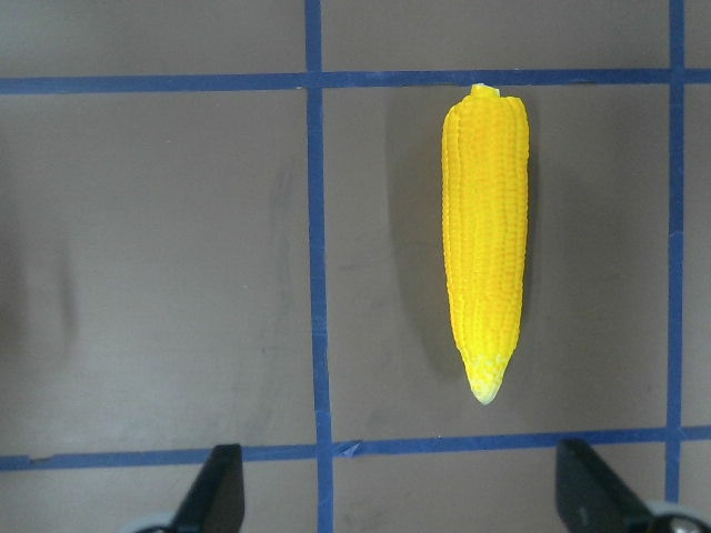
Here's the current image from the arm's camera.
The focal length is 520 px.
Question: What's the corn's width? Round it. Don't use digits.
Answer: Five centimetres

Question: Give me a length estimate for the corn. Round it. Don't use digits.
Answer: Nineteen centimetres

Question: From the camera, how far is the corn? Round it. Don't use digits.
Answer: Twenty-nine centimetres

